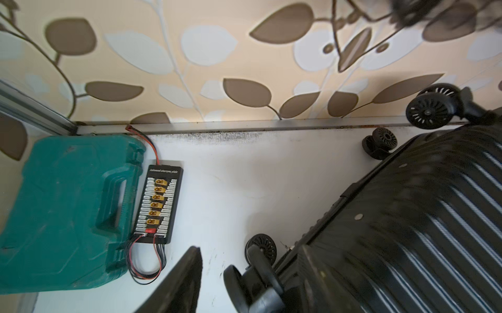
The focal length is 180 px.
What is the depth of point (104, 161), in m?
0.321
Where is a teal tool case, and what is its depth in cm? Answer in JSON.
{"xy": [65, 235], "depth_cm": 28.0}
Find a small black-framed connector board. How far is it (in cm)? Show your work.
Position in the image: (154, 223)
Opposite edges: (139, 201), (176, 207)
Apparent size = √((176 - 139)² + (207 - 201)²) = 37 px
Real size ≈ 7.1 cm
Distance = focal length × real size / apparent size = 180 × 7.1 / 37 = 34.5 cm
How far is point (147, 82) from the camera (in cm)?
30.8
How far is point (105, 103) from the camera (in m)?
0.354
